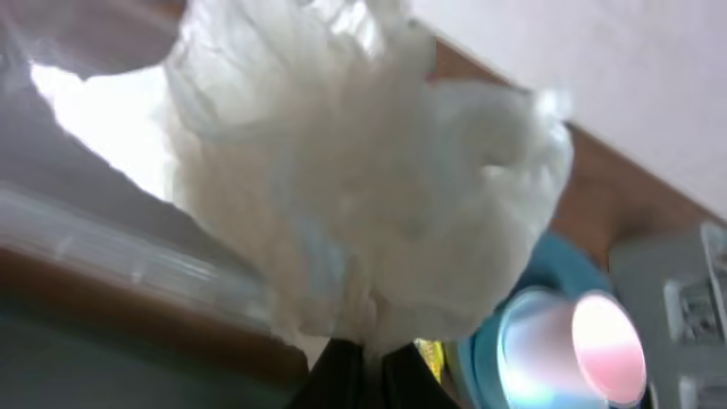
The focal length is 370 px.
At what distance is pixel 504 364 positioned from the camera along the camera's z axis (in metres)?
0.28

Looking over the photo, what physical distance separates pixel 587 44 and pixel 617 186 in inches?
8.16

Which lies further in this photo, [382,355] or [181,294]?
[181,294]

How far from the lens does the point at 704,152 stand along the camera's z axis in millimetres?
518

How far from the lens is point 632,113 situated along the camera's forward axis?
19.66 inches

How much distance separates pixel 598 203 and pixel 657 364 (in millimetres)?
206

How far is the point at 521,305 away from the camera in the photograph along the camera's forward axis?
31.0 centimetres

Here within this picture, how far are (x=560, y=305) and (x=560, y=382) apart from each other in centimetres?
5.9

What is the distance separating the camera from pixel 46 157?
9.90 inches

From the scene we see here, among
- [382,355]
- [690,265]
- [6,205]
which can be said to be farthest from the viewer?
[690,265]

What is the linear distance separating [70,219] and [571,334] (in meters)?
0.36

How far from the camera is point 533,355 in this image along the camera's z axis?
0.29 meters

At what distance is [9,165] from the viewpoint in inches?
9.55

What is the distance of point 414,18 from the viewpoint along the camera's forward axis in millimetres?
468

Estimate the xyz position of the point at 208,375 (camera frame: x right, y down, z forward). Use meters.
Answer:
(-0.105, 0.113, 0.244)

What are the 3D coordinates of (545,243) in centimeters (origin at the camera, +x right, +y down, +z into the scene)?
(18.1, 3.9, 37.2)

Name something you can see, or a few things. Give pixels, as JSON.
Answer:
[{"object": "tissue", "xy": [364, 181]}]

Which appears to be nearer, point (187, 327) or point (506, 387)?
point (187, 327)
